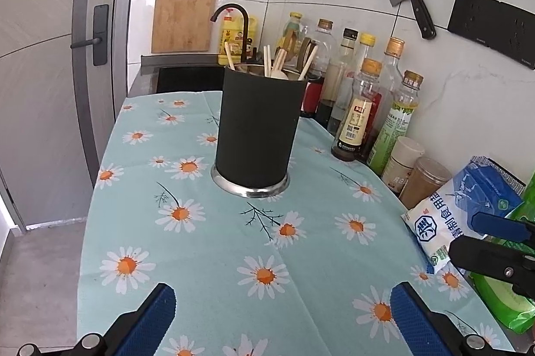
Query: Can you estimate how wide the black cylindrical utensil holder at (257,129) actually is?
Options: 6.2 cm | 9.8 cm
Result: 9.8 cm
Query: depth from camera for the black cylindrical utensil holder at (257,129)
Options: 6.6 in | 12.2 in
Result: 12.2 in
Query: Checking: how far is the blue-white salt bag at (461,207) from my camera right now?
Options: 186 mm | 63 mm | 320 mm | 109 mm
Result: 320 mm
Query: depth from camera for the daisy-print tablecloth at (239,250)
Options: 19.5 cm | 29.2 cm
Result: 29.2 cm
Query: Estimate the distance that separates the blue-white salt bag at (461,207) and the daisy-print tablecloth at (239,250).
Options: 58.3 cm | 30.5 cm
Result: 30.5 cm
